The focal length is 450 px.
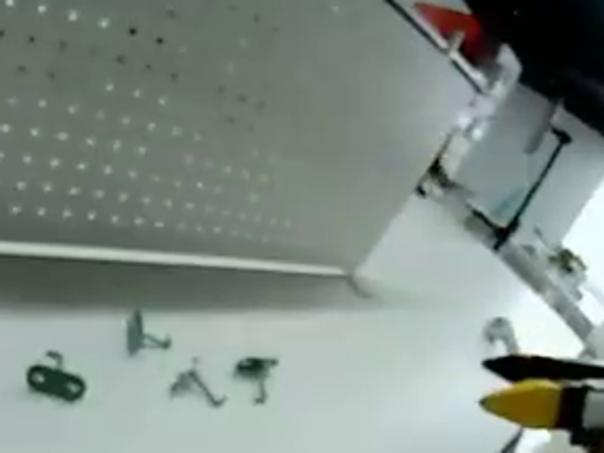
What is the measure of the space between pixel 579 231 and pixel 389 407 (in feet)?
17.536

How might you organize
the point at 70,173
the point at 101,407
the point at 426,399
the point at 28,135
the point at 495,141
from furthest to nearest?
the point at 495,141, the point at 426,399, the point at 70,173, the point at 28,135, the point at 101,407

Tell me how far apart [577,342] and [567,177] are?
403.2 cm

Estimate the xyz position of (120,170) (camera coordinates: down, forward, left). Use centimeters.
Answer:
(-5.6, 39.3, 16.7)

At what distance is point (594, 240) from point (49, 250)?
5.656 meters

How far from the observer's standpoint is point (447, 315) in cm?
86.7

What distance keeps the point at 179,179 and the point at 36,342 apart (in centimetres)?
21.6

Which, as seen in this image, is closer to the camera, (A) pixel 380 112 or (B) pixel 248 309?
(B) pixel 248 309

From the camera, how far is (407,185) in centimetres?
69.3

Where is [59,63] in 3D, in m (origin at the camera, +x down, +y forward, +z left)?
(-0.137, 0.301, 0.183)

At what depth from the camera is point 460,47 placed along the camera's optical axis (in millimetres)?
4272

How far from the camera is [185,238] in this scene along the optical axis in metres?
0.492

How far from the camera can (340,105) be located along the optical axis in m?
0.509

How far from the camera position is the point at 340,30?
1.453 feet

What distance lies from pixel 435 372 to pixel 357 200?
0.907 ft

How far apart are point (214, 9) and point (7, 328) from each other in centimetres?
31.9

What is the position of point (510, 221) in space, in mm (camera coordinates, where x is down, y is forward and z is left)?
(-62, 2242, -1138)

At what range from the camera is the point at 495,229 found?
2.242 metres

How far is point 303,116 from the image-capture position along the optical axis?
1.594ft

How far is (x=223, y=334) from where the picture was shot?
1.436 ft

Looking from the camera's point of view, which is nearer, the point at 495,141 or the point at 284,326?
the point at 284,326

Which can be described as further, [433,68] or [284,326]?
[433,68]

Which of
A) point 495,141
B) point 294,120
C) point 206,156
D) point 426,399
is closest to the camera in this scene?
point 206,156
